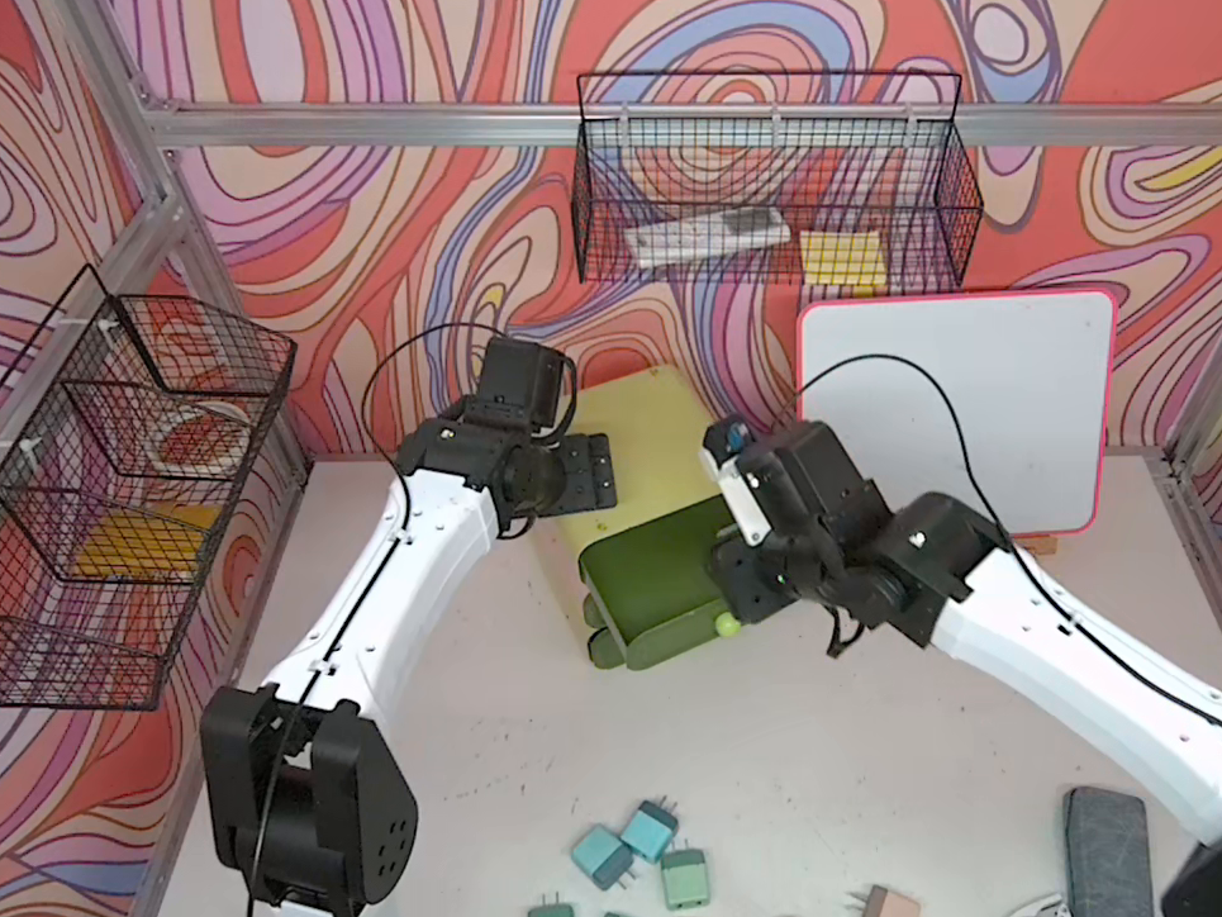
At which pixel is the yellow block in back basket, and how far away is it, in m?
(857, 265), 0.839 m
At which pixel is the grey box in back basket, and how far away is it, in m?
(714, 234), 0.908 m
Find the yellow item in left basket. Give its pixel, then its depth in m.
(156, 543), 0.729 m
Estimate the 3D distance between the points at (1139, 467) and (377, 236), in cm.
98.2
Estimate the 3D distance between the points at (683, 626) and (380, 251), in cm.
57.1
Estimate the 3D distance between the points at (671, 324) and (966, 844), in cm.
66.4
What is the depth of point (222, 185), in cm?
96.8
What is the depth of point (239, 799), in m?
0.492
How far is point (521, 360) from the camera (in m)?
0.673
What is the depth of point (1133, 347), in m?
1.146
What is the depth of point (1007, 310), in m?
0.995
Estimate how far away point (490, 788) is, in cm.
94.0
